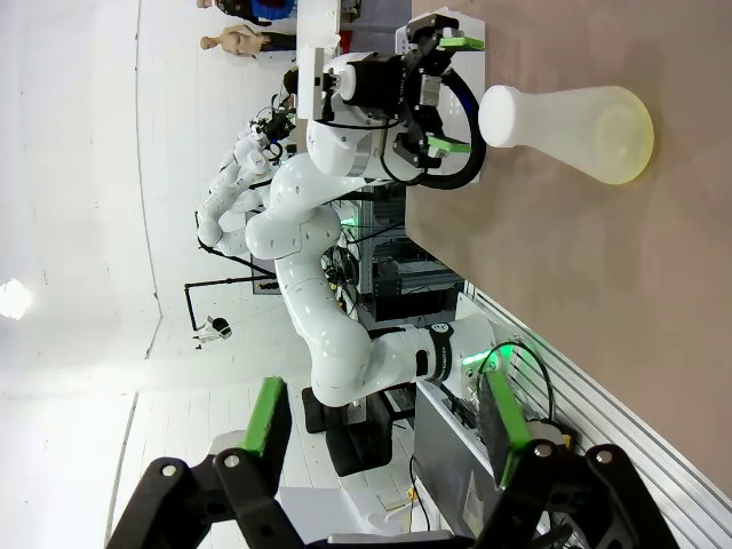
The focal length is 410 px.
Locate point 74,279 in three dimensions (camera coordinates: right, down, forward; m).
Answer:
(-3.406, -0.015, 4.034)

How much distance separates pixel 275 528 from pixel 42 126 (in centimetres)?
523.2

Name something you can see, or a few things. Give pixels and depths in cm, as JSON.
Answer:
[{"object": "flask", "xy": [572, 125], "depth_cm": 29.2}]

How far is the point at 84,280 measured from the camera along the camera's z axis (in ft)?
13.372

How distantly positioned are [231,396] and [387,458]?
1.623 meters

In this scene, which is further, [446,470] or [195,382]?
[195,382]

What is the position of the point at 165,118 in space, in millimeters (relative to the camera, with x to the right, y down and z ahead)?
(-2186, -1760, 3924)

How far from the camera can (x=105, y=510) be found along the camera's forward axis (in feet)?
7.151

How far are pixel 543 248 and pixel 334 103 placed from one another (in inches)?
12.55

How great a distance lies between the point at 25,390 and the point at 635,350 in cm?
464.2

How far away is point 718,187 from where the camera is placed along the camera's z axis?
26.0 cm

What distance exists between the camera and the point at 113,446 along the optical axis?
8.941 ft

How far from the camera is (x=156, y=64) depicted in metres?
3.698

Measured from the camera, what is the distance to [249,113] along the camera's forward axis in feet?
13.907

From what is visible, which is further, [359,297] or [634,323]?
[359,297]

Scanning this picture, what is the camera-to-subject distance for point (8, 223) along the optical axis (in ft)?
11.655

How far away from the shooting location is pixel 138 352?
3.857 m

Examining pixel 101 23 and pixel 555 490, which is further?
pixel 101 23
